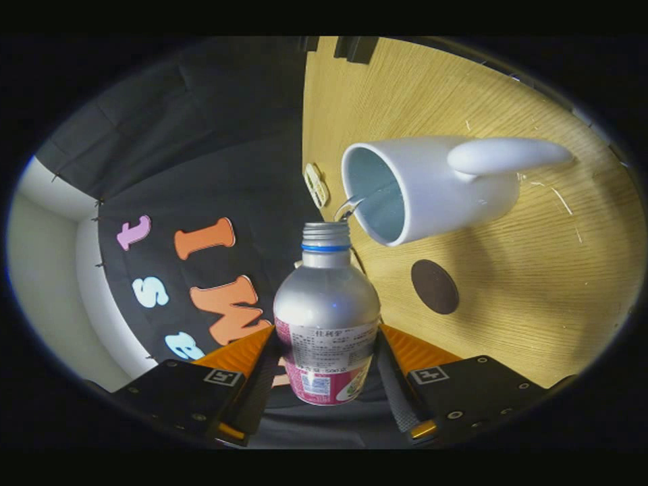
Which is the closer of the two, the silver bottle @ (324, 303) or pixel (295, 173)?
the silver bottle @ (324, 303)
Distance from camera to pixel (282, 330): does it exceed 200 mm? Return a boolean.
false
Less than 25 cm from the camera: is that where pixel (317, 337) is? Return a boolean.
true
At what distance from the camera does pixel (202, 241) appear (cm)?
94.5 cm
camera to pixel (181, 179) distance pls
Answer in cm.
88.5 cm
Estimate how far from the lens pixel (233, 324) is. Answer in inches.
36.9 in
